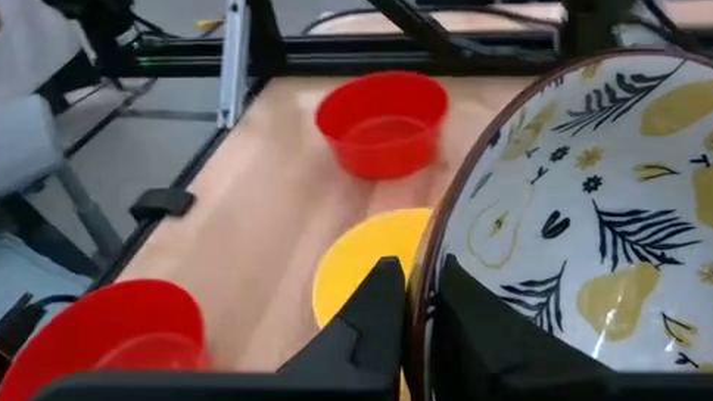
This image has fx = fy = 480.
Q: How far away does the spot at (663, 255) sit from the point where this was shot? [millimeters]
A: 141
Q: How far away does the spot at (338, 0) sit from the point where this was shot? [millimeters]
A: 2688
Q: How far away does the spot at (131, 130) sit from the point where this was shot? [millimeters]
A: 2219
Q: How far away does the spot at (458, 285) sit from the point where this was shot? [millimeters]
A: 87
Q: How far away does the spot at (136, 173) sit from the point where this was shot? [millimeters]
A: 1945
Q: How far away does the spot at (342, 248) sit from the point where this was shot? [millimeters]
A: 305
